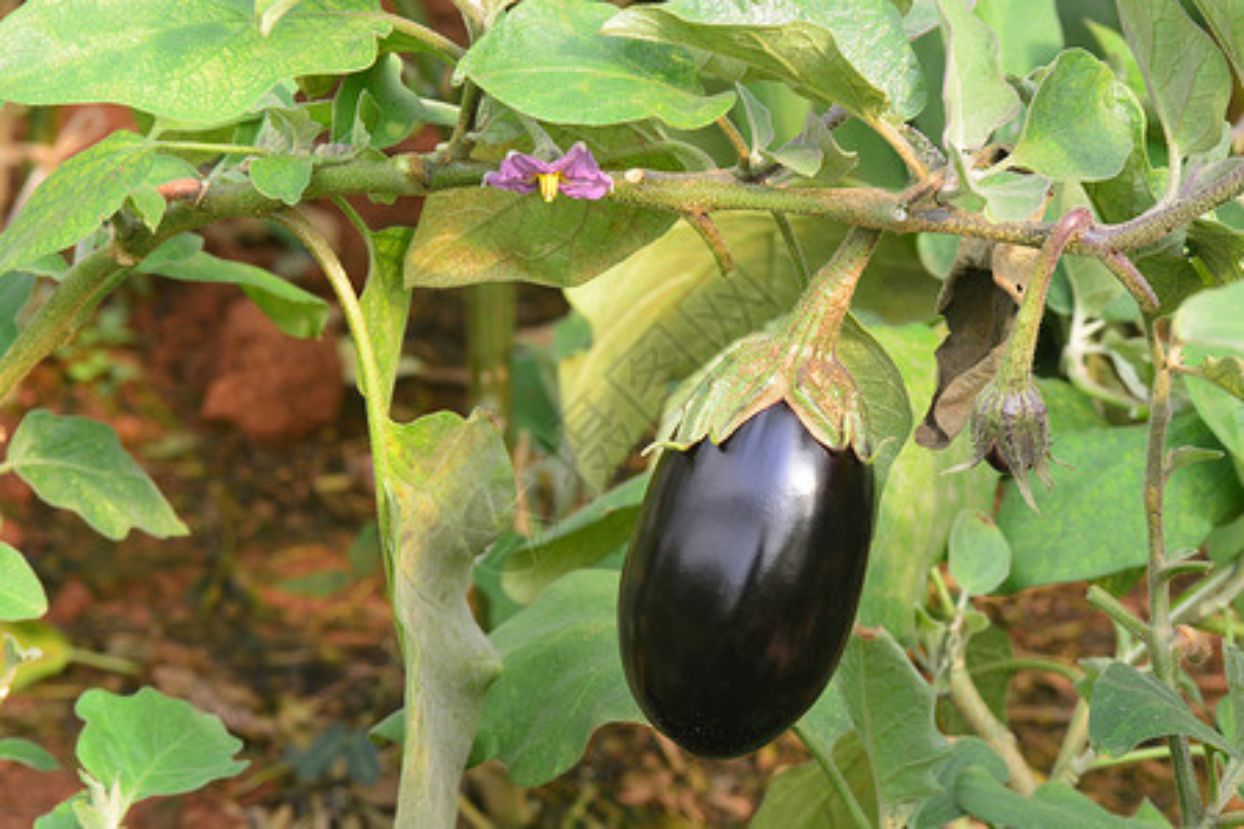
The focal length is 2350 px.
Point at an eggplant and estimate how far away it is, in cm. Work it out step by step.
Pixel: (745, 581)
Edge pixels: (689, 750), (797, 418)
Apparent size = sqrt((797 - 689)^2 + (750 - 418)^2) = 349 px
Physical size ≈ 12.6 cm
Depth = focal length * physical size / apparent size = 2350 * 12.6 / 349 = 84.8 cm
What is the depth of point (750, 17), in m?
0.779
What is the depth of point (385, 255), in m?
1.000
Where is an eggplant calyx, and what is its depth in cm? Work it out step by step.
Pixel: (775, 385)
Edge pixels: (692, 396), (861, 396)
Apparent size = 861 - 692 = 169 px
Physical size ≈ 6.1 cm
Depth = focal length * physical size / apparent size = 2350 * 6.1 / 169 = 84.8 cm
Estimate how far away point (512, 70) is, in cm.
79.3
